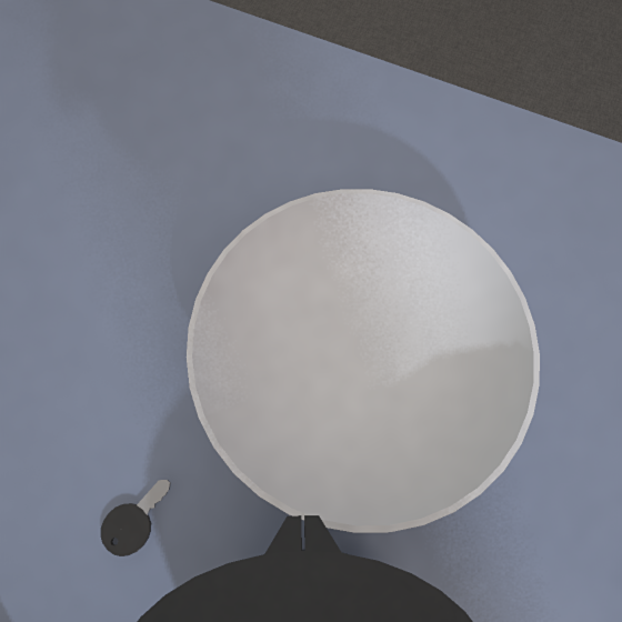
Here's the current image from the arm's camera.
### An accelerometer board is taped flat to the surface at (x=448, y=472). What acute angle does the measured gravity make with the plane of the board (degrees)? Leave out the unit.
39

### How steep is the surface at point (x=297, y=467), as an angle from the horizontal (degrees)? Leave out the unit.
41

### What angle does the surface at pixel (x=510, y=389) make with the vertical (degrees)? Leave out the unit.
32

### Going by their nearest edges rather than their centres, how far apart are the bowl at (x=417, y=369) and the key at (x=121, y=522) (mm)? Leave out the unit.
50

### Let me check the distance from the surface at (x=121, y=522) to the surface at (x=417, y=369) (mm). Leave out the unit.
186

